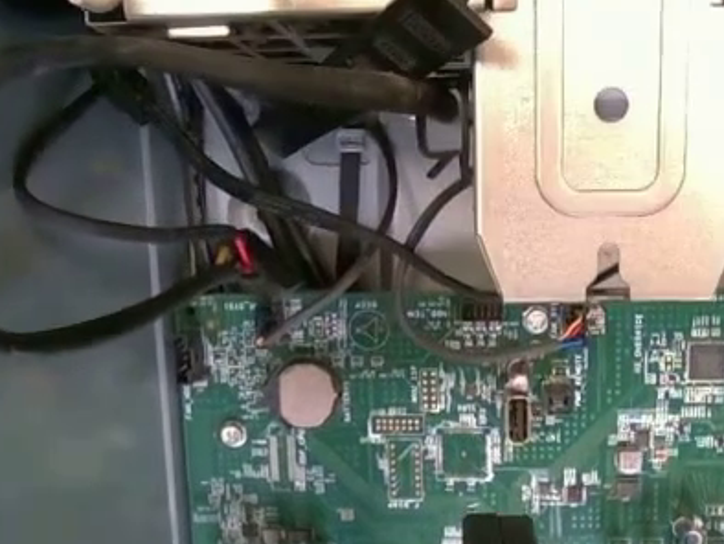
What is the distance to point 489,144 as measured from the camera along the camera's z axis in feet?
0.43

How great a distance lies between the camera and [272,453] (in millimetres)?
232

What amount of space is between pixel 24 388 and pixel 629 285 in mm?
128

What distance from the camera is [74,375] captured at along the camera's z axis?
0.18 metres

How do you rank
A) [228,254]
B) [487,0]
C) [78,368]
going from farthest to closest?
[228,254] > [78,368] > [487,0]

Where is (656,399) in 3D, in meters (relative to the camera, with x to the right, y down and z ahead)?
(0.090, 0.039, 0.211)

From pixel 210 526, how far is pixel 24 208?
0.12 meters

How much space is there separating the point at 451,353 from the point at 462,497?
47mm

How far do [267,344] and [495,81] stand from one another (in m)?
0.12

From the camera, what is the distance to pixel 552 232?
0.13 m

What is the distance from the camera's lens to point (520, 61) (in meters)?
0.13

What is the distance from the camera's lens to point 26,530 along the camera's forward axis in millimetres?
161

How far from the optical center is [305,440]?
23.0 cm

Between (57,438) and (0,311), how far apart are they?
35 mm

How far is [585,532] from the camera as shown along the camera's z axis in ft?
0.71

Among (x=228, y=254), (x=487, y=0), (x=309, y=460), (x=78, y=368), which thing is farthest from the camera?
(x=309, y=460)

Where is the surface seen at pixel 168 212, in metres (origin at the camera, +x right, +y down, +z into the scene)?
(-0.058, -0.018, 0.229)

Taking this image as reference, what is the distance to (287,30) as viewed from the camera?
0.491 ft

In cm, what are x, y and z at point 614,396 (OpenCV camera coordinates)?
(7.7, 3.8, 21.3)

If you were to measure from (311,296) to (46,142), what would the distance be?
0.282 ft

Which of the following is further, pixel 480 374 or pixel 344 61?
pixel 480 374

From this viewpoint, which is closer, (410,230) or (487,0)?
(487,0)
